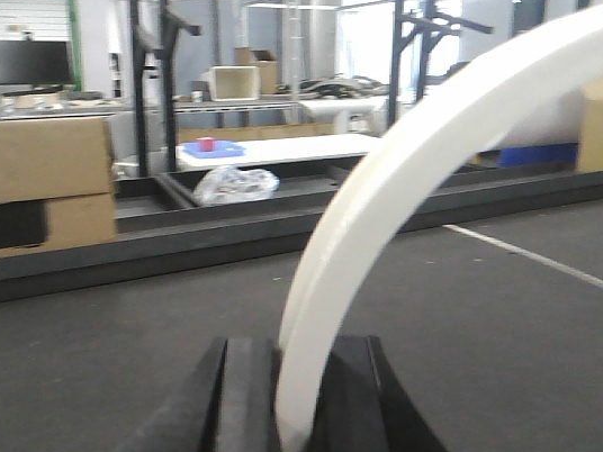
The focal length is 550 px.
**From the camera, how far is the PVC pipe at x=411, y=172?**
93 millimetres

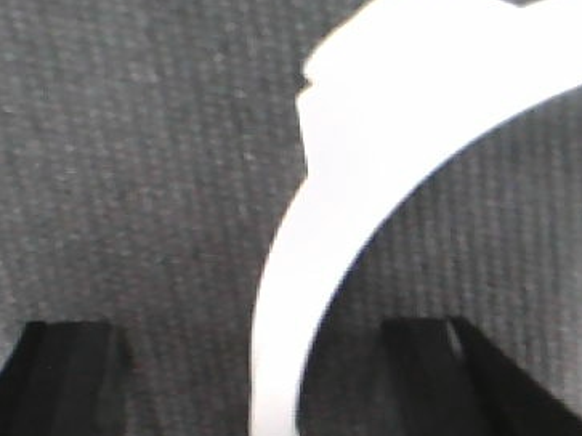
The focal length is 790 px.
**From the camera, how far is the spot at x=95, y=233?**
116 millimetres

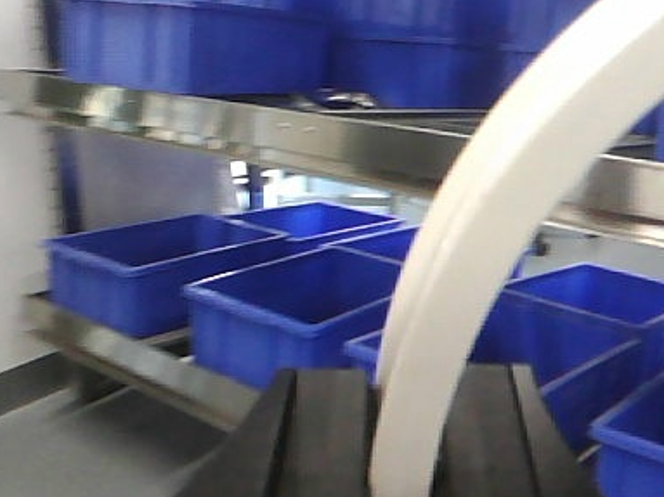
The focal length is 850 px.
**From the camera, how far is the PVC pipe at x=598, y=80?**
82 millimetres

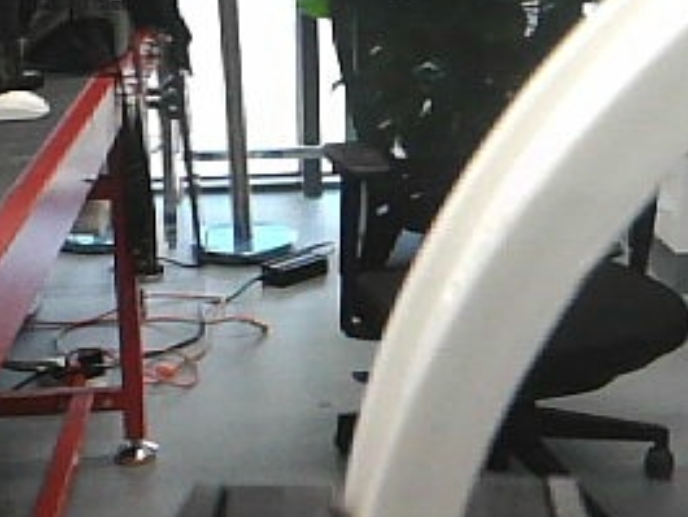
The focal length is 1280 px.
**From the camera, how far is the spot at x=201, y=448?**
2422 millimetres

